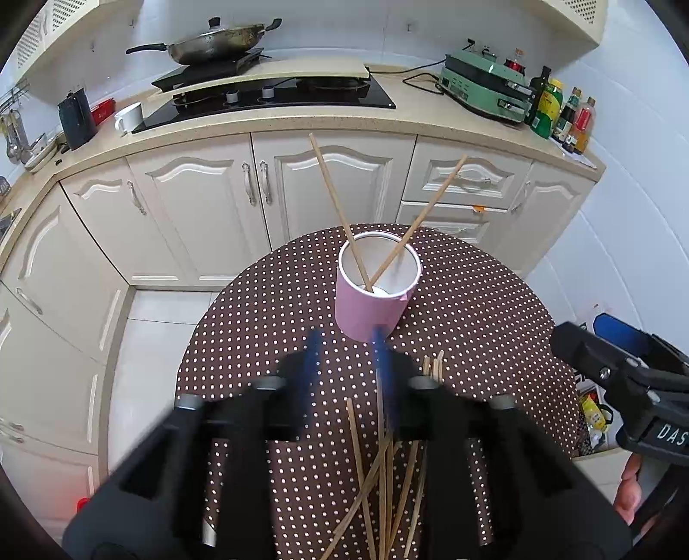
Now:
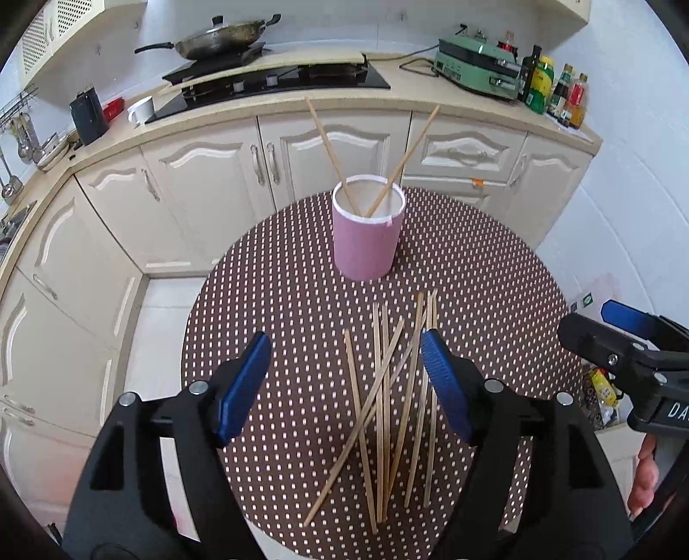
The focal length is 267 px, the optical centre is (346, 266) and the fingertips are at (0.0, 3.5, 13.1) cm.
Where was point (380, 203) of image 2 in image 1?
[389, 264]
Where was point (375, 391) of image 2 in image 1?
[378, 462]
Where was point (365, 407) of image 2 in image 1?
[369, 477]
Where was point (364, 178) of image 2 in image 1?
[372, 234]
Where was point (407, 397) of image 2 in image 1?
[409, 464]
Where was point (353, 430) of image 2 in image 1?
[357, 499]
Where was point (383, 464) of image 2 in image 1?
[385, 523]
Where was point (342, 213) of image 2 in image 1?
[350, 283]
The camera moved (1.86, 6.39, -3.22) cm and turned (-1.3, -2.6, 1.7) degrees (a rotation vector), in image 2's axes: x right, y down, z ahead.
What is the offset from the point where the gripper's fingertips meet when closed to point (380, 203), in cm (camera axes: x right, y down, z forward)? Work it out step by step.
Same point in image 1: (389, 264)
Lens distortion: small
Without the rotation = (389, 264) rotated by (1.3, 2.6, -1.7) degrees = (401, 256)
Disparity in y = 256 - 203 = 53 px
Pixels from centre = 256 - 266 = -10 px
Depth = (focal length * move down - pixels from centre * move ahead) / disparity = (267 * 6.39 - (-10) * (-3.22)) / 53 = (1706.13 - 32.2) / 53 = 1673.93 / 53 = 31.6 cm
Right of the camera ~ 4.2 cm
Down from the camera ~ -7.7 cm
From the fingertips = (right, down, depth) - fingertips = (4.2, -7.7, 31.6) - (0.0, 3.5, 13.1) = (4.2, -11.2, 18.5) cm
If I closed now, would that point be between the fingertips? no
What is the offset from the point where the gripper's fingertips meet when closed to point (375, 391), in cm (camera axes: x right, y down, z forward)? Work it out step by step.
Same point in image 1: (378, 462)
Lens distortion: too large to triangulate
Depth by eye ~ 24.8 cm
Right of the camera ~ 3.0 cm
Down from the camera ~ 12.7 cm
From the fingertips = (right, down, depth) - fingertips = (3.0, 12.7, 24.8) - (0.0, 3.5, 13.1) = (3.0, 9.2, 11.7) cm
If I closed now, would that point be between the fingertips? no
